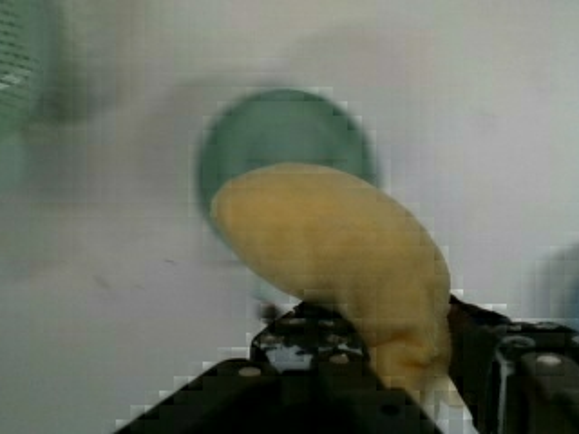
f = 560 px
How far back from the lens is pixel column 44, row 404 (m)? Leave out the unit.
0.386
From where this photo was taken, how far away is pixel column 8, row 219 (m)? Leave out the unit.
0.402
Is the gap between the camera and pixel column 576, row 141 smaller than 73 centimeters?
yep
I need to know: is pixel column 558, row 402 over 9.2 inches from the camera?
nope
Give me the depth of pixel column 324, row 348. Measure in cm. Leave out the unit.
11.9
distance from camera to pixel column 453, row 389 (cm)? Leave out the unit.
15.0
